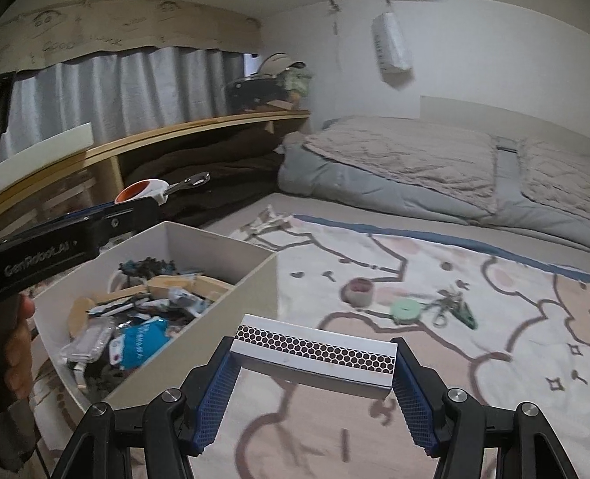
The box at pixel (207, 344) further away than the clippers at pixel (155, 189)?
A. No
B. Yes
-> B. Yes
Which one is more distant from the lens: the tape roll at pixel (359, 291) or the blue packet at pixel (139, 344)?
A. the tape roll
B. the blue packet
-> A. the tape roll
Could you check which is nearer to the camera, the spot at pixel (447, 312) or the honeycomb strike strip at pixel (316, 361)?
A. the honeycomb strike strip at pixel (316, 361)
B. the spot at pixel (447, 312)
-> A. the honeycomb strike strip at pixel (316, 361)
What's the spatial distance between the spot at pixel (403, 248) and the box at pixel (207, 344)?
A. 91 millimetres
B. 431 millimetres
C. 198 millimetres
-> B. 431 millimetres
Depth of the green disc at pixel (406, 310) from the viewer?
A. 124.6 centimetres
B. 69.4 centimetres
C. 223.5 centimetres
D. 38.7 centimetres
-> D. 38.7 centimetres
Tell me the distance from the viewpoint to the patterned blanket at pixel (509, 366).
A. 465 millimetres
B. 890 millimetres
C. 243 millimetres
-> C. 243 millimetres
